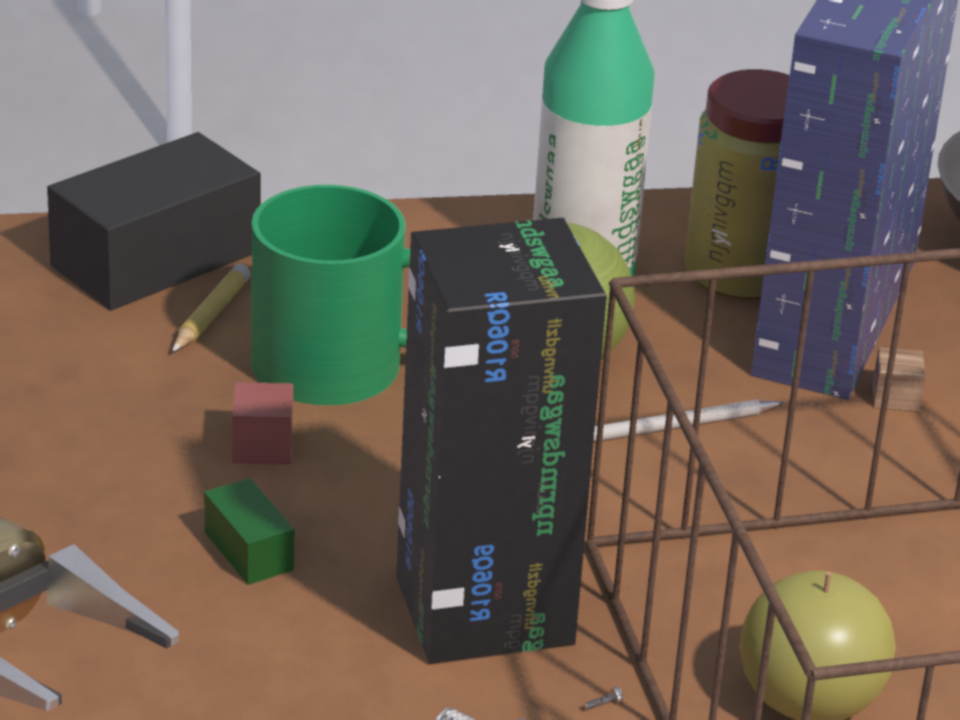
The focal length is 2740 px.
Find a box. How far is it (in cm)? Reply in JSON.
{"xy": [152, 219], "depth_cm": 147.9}
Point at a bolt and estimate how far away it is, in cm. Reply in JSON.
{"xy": [612, 696], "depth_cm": 124.0}
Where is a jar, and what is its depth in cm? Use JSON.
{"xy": [736, 177], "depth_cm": 148.4}
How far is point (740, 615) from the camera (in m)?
1.30
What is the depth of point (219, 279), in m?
1.52
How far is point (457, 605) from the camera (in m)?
1.24
